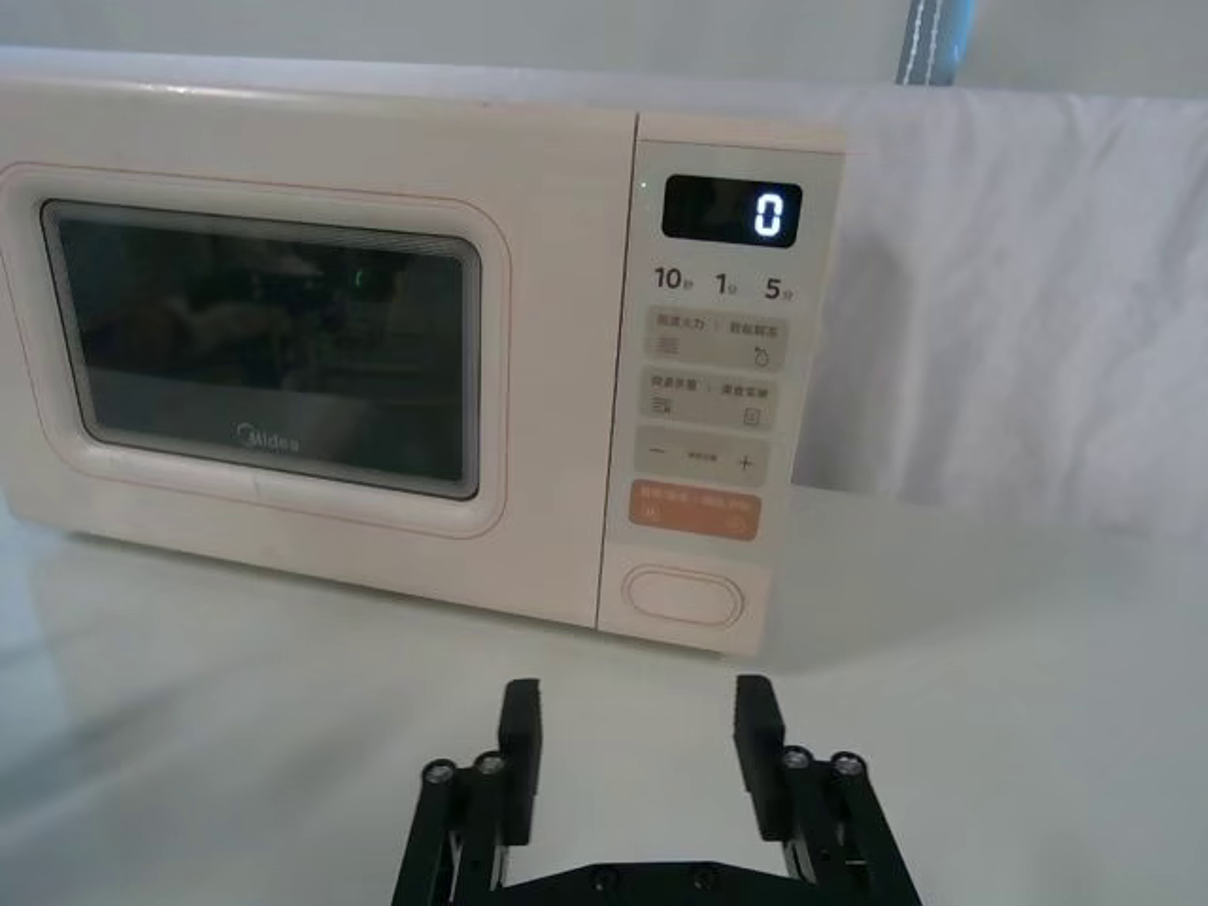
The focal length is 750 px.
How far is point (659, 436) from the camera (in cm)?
32.6
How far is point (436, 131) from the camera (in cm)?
29.8
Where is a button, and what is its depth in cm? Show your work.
Position in the image: (682, 595)
Edges: (622, 585), (741, 606)
Span in the image = √((741 − 622)² + (606 − 585)²) = 121 px
Physical span ≈ 5.7 cm
Depth = focal length × physical span / span in the image = 750 × 5.7 / 121 = 35.3 cm
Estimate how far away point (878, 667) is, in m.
0.385
